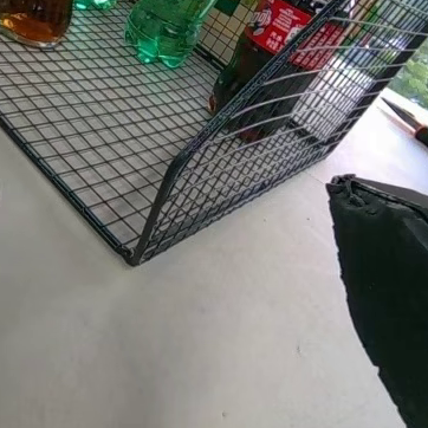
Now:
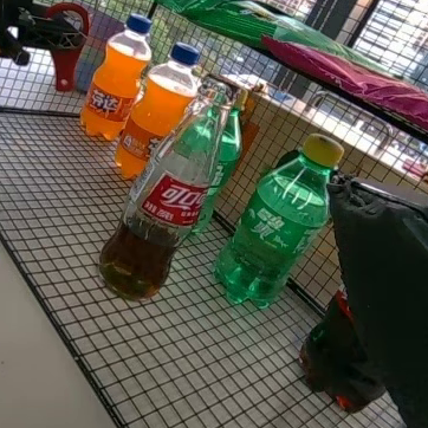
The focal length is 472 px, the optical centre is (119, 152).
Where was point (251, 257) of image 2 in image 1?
[160, 6]
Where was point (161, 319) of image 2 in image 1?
[63, 64]
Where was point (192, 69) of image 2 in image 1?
out of view
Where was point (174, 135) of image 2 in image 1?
out of view
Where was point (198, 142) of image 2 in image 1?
out of view
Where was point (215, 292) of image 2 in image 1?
[125, 52]
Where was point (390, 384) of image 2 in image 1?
on the gripper
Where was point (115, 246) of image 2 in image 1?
out of view
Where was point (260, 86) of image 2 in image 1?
out of view
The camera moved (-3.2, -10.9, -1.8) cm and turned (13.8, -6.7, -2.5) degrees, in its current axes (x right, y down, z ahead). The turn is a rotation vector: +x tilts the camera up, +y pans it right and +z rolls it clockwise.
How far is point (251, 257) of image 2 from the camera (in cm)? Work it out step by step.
Match in image 1: (160, 6)
Lens distortion: small
Corrected for the turn = (160, 6) rotated by (-13.8, 6.7, 2.5) degrees = (217, 126)
Parallax in y = 126 - 257 = -131 px
Pixels from centre = 126 - 152 = -26 px
Depth = (focal length * move down - pixels from centre * move ahead) / parallax = (472 * (-10.9) - (-26) * (-1.8)) / (-131) = (-5144.8 - 46.8) / (-131) = -5191.6 / (-131) = 39.6 cm
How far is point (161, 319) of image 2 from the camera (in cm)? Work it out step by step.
Match in image 1: (63, 64)
Lens distortion: small
Corrected for the turn = (63, 64) rotated by (-13.8, 6.7, 2.5) degrees = (120, 178)
Parallax in y = 178 - 319 = -141 px
Pixels from centre = 178 - 152 = 26 px
Depth = (focal length * move down - pixels from centre * move ahead) / parallax = (472 * (-10.9) - 26 * (-1.8)) / (-141) = (-5144.8 - (-46.8)) / (-141) = -5098 / (-141) = 36.2 cm
